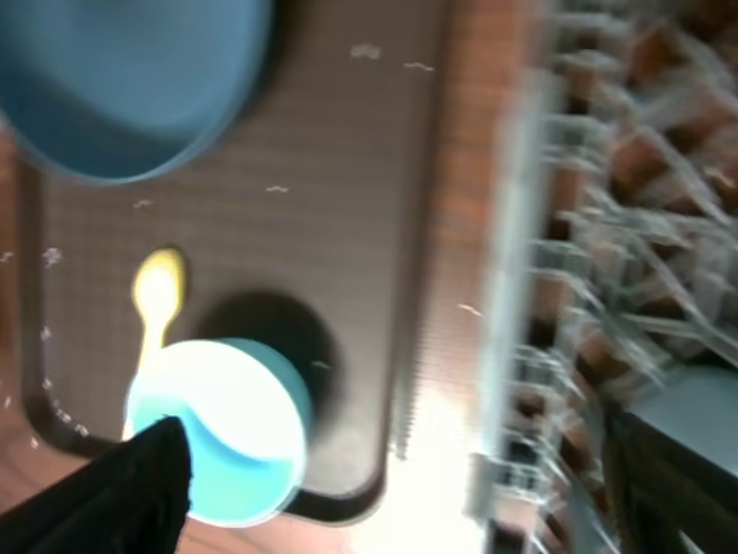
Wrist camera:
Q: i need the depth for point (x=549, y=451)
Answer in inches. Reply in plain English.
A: The distance between the lens and point (x=549, y=451) is 11.5 in.
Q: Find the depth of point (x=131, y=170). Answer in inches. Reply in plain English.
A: The depth at point (x=131, y=170) is 12.4 in.
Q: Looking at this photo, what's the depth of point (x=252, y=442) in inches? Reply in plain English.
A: Point (x=252, y=442) is at a depth of 13.8 in.
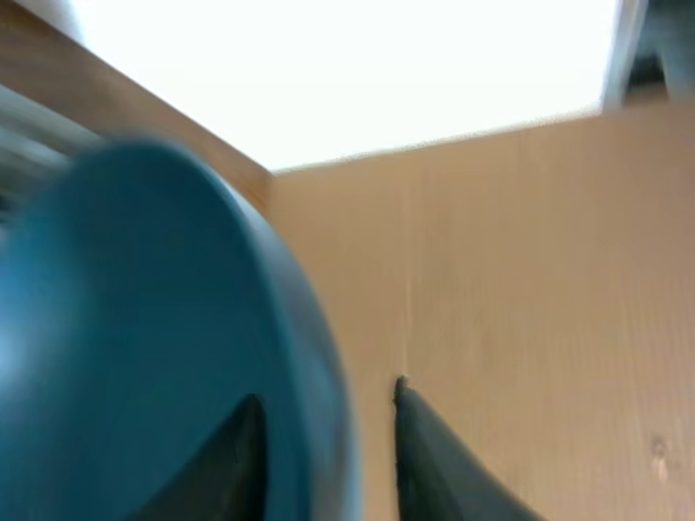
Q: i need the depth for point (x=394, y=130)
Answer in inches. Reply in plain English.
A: The distance between the lens and point (x=394, y=130) is 18.7 in.
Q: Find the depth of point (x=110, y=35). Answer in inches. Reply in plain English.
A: The depth at point (x=110, y=35) is 12.7 in.
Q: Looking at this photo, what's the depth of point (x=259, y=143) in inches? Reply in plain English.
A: Point (x=259, y=143) is at a depth of 19.7 in.
